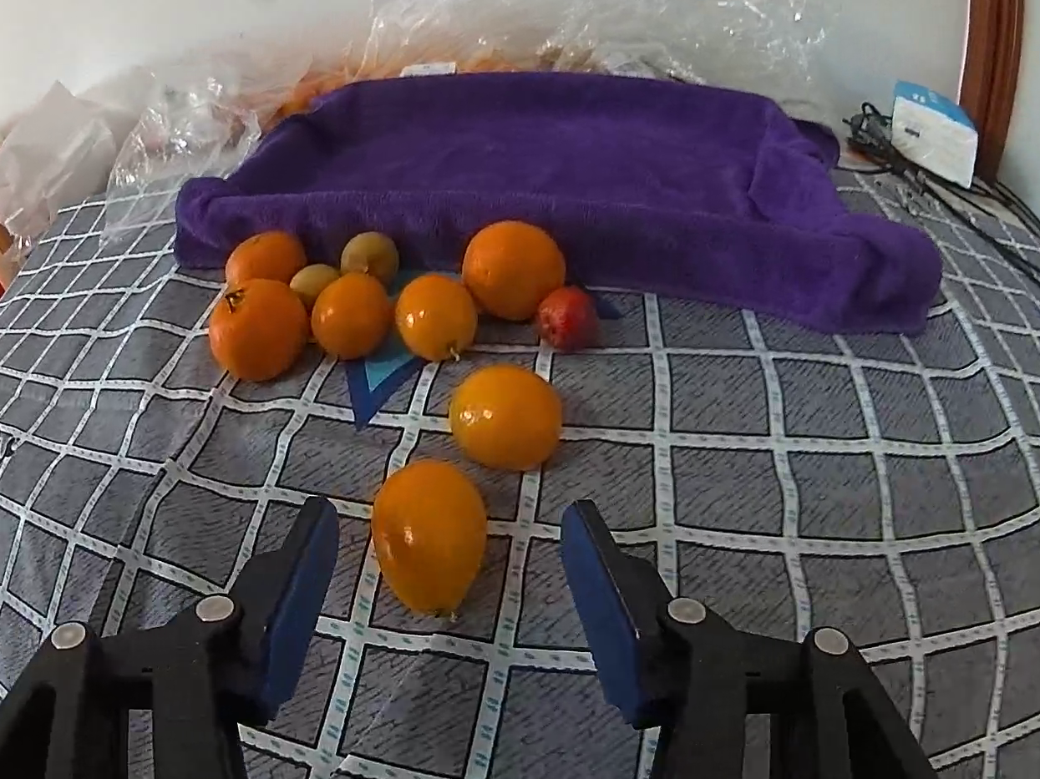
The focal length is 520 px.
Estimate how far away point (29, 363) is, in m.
0.243
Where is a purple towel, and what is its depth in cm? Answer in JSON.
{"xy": [553, 177], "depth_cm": 27.1}
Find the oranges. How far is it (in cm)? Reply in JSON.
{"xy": [429, 547], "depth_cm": 12.4}
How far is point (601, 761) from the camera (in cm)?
9.5
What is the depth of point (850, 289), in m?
0.161
